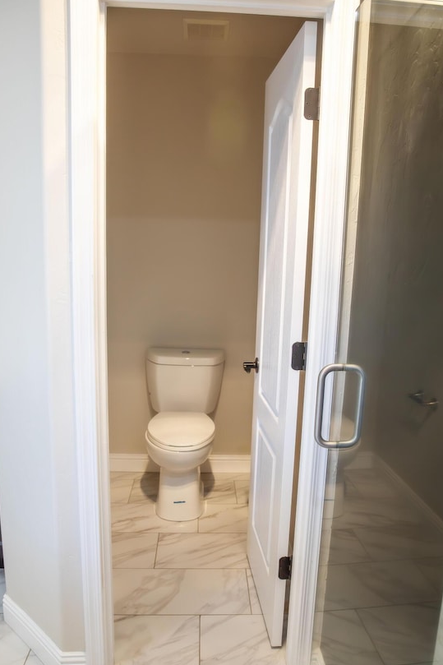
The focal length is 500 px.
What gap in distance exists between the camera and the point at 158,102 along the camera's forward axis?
8.88 feet

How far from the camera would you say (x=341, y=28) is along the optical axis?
1351mm

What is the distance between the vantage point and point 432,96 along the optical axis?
101 centimetres

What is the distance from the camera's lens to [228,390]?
299cm

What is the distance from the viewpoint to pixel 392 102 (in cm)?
119

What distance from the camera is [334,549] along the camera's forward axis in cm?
146

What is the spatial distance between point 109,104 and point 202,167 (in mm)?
577

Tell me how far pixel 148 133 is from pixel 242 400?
1.60 metres

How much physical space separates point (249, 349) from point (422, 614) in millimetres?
2014

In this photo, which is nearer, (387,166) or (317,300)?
(387,166)

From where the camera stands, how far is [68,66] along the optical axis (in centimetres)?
133

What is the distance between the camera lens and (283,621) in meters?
1.73

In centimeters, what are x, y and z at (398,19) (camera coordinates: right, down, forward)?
(41, -72, 116)

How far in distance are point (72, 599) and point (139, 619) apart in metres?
0.43

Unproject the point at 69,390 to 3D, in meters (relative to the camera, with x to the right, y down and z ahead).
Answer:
(-0.44, 0.17, 1.45)

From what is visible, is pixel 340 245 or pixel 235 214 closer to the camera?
pixel 340 245

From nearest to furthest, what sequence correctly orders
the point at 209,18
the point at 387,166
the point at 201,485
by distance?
1. the point at 387,166
2. the point at 209,18
3. the point at 201,485

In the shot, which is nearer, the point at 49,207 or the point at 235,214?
the point at 49,207

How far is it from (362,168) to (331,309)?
15.3 inches

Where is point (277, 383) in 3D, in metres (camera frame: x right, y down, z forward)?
(0.19, 0.18, 1.70)

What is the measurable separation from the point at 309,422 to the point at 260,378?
49 centimetres

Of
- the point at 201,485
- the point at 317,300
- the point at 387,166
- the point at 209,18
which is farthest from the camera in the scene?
the point at 201,485

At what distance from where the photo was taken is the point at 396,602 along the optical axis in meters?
1.10
